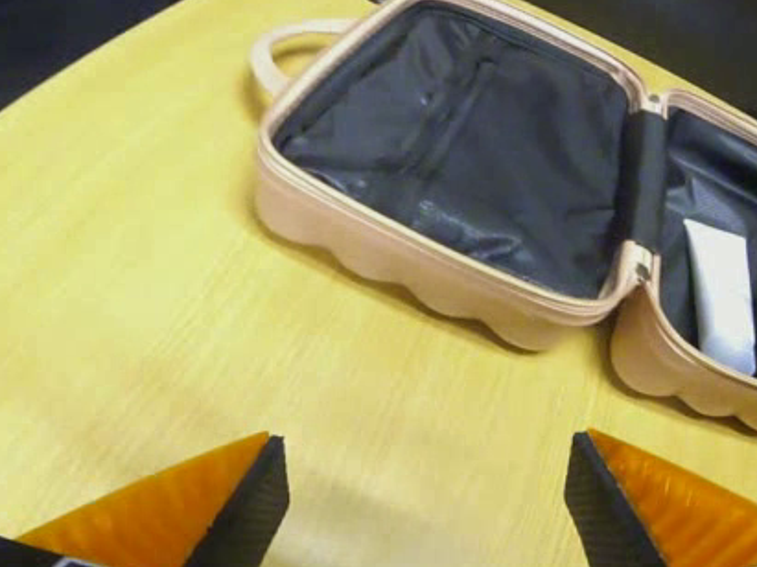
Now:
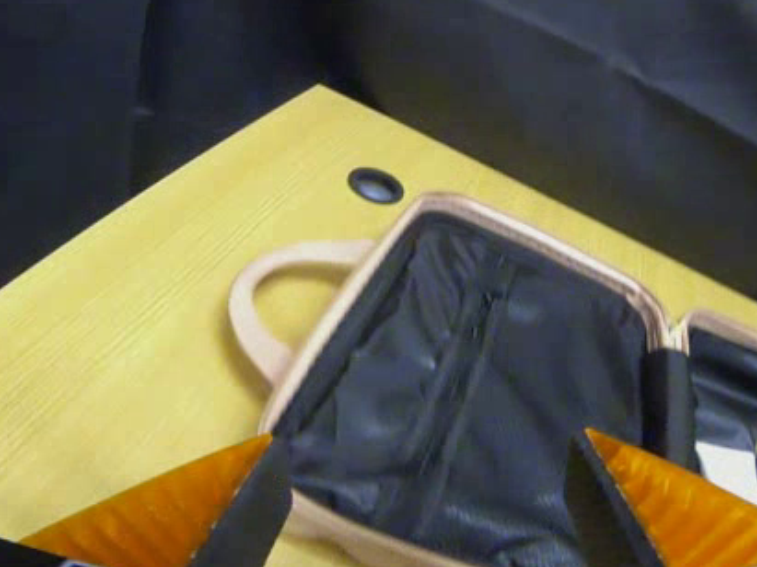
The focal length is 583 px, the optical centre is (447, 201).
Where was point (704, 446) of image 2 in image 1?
[693, 222]
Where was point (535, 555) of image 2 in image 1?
[509, 254]
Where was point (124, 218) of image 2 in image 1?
[165, 19]
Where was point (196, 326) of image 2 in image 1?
[224, 88]
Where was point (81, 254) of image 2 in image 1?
[129, 45]
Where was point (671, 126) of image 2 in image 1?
out of view
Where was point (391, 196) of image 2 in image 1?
out of view
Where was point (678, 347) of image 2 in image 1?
[657, 112]
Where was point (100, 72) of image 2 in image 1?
out of view
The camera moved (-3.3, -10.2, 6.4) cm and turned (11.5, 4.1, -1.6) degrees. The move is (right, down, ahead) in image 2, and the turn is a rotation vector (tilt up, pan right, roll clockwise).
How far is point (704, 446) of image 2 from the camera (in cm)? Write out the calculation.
Same point in image 1: (693, 222)
Lens distortion: too large to triangulate
Depth by eye: about 38.8 cm
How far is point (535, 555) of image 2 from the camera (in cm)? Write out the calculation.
Same point in image 1: (509, 254)
Lens distortion: too large to triangulate
Depth by eye: about 23.5 cm
